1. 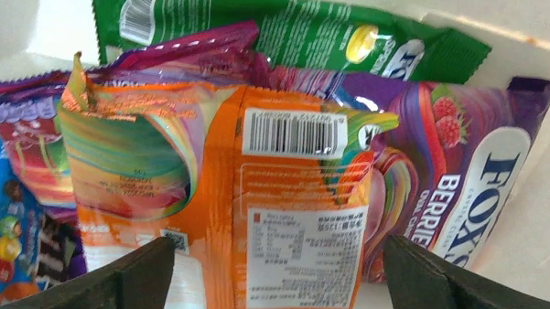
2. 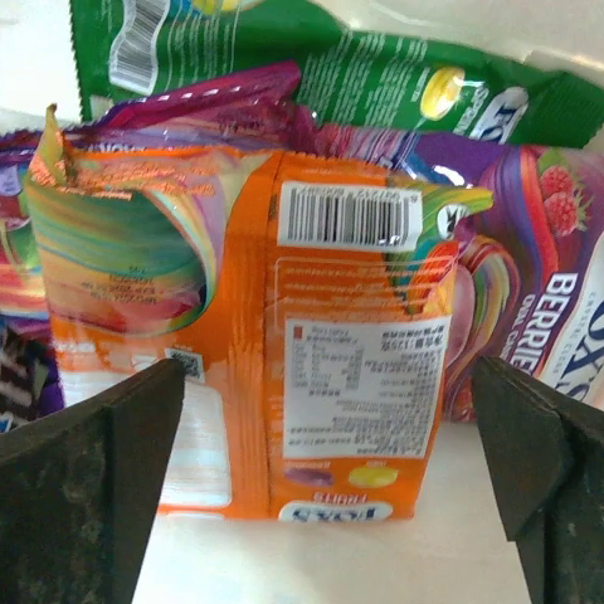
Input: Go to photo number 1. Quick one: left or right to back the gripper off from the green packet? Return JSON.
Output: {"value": "right"}
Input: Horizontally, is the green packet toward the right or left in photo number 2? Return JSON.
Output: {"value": "left"}
